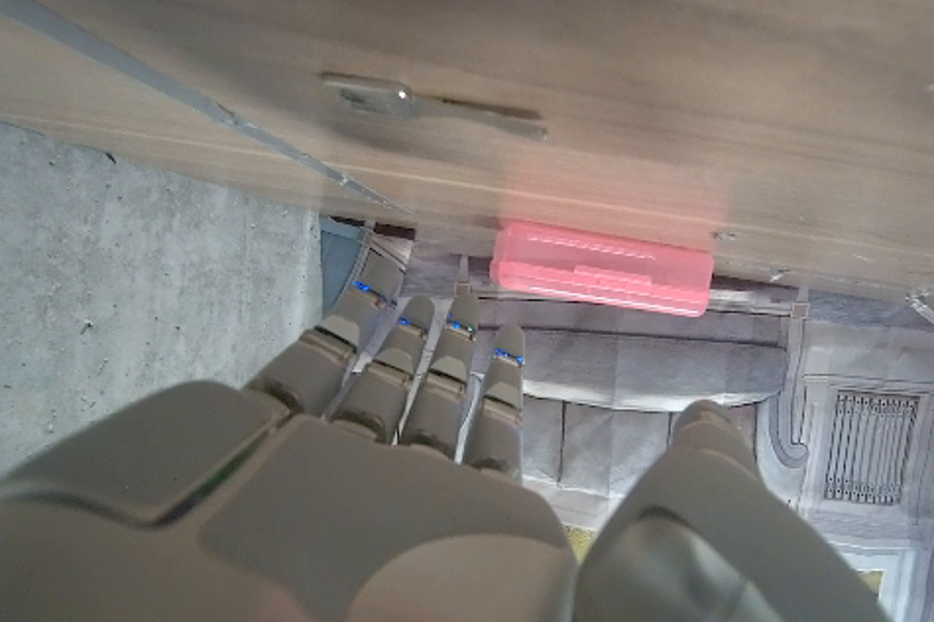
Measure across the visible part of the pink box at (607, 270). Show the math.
True size: about 20.8 cm
Edge pixels: (494, 252), (709, 287)
Apparent size = sqrt((709 - 494)^2 + (287 - 252)^2) = 218 px
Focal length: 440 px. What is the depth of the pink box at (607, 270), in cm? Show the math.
Depth = focal length * true size / apparent size = 440 * 20.8 / 218 = 42.0 cm
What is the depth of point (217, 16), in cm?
10.0
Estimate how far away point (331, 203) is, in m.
0.52
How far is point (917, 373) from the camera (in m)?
0.79
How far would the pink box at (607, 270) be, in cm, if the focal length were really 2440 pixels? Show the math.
Depth = focal length * true size / apparent size = 2440 * 20.8 / 218 = 232.8 cm
